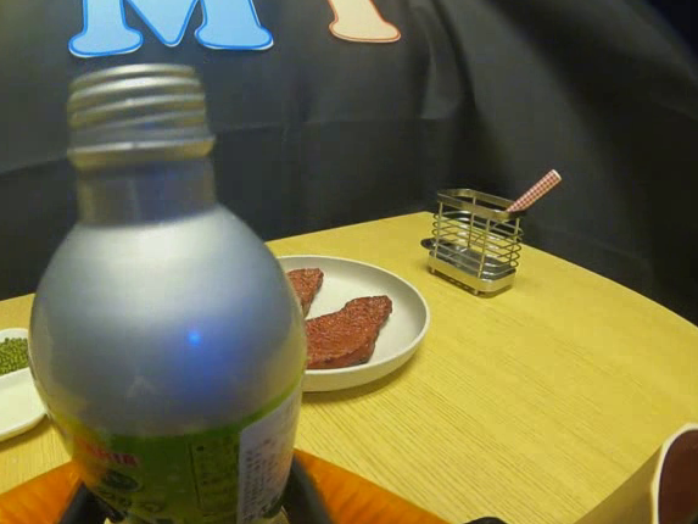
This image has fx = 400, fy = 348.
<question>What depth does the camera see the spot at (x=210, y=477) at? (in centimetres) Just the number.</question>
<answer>6.7</answer>
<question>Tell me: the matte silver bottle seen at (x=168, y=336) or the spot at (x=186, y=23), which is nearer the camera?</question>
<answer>matte silver bottle seen at (x=168, y=336)</answer>
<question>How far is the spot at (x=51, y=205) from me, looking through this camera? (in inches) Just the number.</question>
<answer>16.0</answer>
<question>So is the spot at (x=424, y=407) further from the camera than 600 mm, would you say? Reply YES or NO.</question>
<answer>NO</answer>
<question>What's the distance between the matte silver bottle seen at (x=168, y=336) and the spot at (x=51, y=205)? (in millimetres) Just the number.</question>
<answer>502</answer>
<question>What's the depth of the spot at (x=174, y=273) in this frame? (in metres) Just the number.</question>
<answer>0.062</answer>
